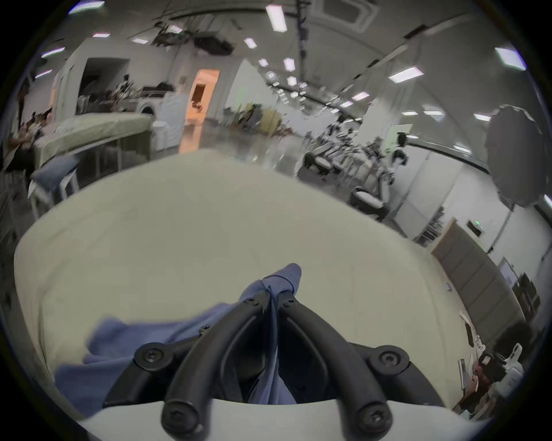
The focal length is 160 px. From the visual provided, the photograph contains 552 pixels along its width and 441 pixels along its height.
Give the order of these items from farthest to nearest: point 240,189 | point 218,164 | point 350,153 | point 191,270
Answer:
point 350,153, point 218,164, point 240,189, point 191,270

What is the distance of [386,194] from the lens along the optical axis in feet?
7.573

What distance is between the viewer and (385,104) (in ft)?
13.010

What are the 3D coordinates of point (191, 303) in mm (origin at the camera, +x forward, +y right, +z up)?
(224, -139, -135)

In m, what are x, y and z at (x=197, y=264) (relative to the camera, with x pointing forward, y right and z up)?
(0.289, -0.154, -0.084)

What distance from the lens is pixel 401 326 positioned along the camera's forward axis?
0.300 meters

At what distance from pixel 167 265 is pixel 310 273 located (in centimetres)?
31.6

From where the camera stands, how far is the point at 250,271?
325mm

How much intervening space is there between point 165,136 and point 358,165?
4008 millimetres

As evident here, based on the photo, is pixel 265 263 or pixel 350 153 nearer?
pixel 265 263

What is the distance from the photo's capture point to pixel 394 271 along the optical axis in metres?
0.523

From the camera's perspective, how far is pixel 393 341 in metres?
0.258

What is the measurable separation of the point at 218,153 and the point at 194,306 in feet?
3.032

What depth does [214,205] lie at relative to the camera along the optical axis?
18.34 inches

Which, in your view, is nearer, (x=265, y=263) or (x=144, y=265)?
(x=144, y=265)

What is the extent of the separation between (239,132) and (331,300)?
645.1 cm

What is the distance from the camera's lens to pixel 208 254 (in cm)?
31.9

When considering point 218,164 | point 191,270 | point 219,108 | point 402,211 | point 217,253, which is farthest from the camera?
point 219,108

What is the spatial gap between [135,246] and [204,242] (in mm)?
157

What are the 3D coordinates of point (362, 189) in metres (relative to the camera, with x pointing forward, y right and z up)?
(2.540, 1.482, 0.551)

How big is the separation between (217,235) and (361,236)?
0.592 metres

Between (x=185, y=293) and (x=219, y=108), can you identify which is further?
(x=219, y=108)

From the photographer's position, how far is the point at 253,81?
586.3cm
